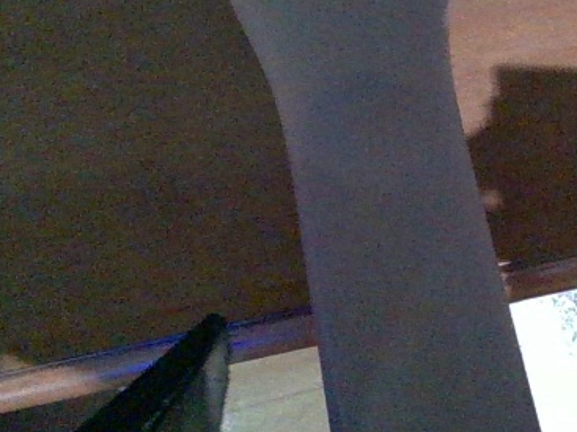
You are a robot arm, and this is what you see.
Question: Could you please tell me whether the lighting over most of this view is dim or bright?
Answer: Mostly dim

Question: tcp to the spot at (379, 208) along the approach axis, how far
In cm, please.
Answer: 0.5 centimetres

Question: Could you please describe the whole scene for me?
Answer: A wide, plain grey shape runs from the top of the view to the bottom, in front of a dark brown, wood-like surface with a shiny edge. A dark, pointed object sticks up at the lower left, and there is a very bright patch at the lower right. The picture is grainy and rather dark, so the objects are hard to identify.

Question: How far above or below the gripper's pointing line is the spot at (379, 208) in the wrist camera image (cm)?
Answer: up 2.2 centimetres

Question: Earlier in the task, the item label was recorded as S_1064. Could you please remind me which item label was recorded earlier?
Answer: The item label recorded earlier was S_1064.

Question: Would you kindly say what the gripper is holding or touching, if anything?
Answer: It isn't clear from this view whether the gripper is holding or touching anything.

